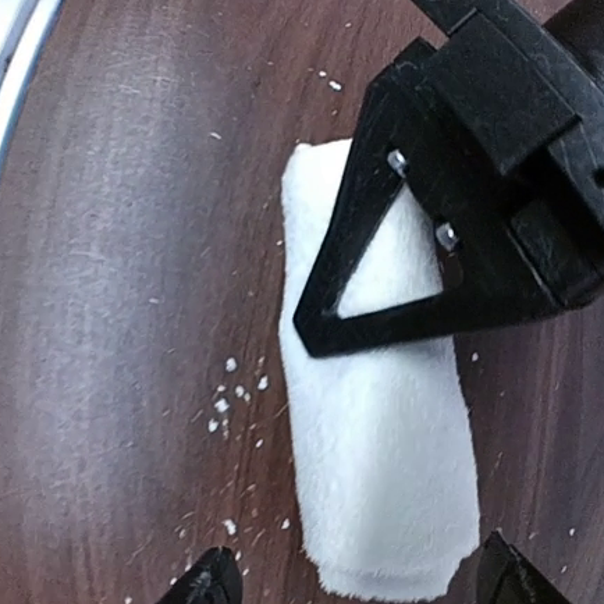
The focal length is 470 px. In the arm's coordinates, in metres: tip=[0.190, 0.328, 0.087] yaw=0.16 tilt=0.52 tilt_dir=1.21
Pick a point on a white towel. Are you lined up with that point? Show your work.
White towel: at (384, 465)
Going straight down, the gripper lands at: (330, 522)
Gap right in the picture: about 0.015 m
Gap up in the picture: about 0.017 m
Picture right, in the arm's axes = (cos(yaw), sin(yaw)) = (cos(0.16), sin(0.16)) = (0.987, 0.159)
Picture up, in the arm's axes = (-sin(yaw), cos(yaw)) = (-0.159, 0.987)
Move = gap right * picture right + gap up * picture up = 0.015 * (0.987, 0.159) + 0.017 * (-0.159, 0.987) = (0.012, 0.019) m
Goal = tip + move = (0.190, 0.328) + (0.012, 0.019) = (0.202, 0.347) m
Length of the move = sqrt(0.012^2 + 0.019^2) = 0.022 m
Lined up (within 0.02 m)? 0.022 >= 0.02, so no
